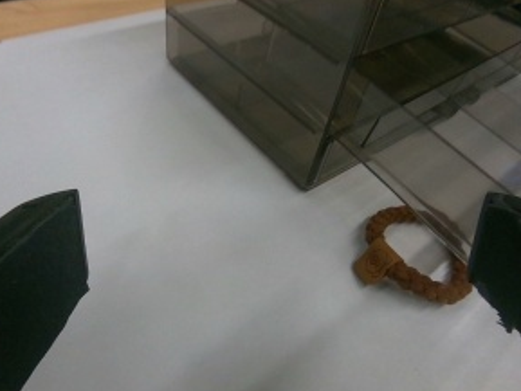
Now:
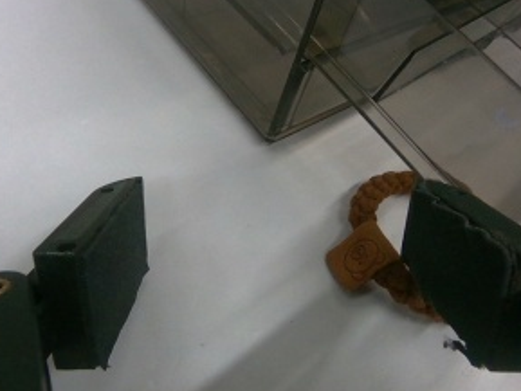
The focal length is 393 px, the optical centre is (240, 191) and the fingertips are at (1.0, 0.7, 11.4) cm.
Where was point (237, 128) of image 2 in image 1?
[281, 182]
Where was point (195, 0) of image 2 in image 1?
[245, 97]
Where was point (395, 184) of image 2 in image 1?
[395, 215]
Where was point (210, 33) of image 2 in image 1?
[258, 119]
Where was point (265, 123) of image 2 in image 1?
[302, 178]
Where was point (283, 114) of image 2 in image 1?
[315, 171]
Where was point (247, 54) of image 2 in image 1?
[283, 131]
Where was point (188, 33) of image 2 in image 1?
[241, 119]
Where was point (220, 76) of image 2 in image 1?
[266, 147]
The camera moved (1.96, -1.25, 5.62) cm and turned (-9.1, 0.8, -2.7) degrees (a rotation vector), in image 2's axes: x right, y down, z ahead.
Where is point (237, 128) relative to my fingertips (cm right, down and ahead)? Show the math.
Same point in image 1: (281, 182)
Lens distortion: small
Corrected for the turn = (281, 182) rotated by (9.1, -0.8, 2.7) degrees = (278, 121)
Shift in x = 278 - 237 = 41 px
Pixels from centre = 278 - 240 = 38 px
Depth = (focal length · move right - pixels from centre · move ahead) / shift = (393 · 1.96 - 38 · 5.62) / 41 = (770.28 - 213.56) / 41 = 556.72 / 41 = 13.6 cm
Right of the camera = (x - centre x) · depth / focal length = (237 - 240) · 13.6 / 393 = -0.1 cm
Down from the camera = (y - centre y) · depth / focal length = (128 - 191) · 13.6 / 393 = -2.2 cm
Offset = (right, down, depth) - fingertips = (-0.1, -2.2, 13.6) - (1.0, 0.7, 11.4) = (-1.1, -2.9, 2.2) cm
Is that point where the fingertips would close? no
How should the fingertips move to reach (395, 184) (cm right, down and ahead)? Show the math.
Same point in image 1: (395, 215)
Lens distortion: small
Corrected for the turn = (395, 215) rotated by (9.1, -0.8, 2.7) degrees = (389, 160)
Shift in y = 160 - 184 = -24 px
Pixels from centre = 160 - 191 = -31 px
Depth = (focal length · move down - pixels from centre · move ahead) / shift = (393 · (-1.25) - (-31) · 5.62) / (-24) = (-491.25 - (-174.22)) / (-24) = -317.03 / (-24) = 13.2 cm
Right of the camera = (x - centre x) · depth / focal length = (395 - 240) · 13.2 / 393 = 5.2 cm
Down from the camera = (y - centre y) · depth / focal length = (184 - 191) · 13.2 / 393 = -0.2 cm
Offset = (right, down, depth) - fingertips = (5.2, -0.2, 13.2) - (1.0, 0.7, 11.4) = (4.2, -0.9, 1.8) cm
Is that point where the fingertips would close? no
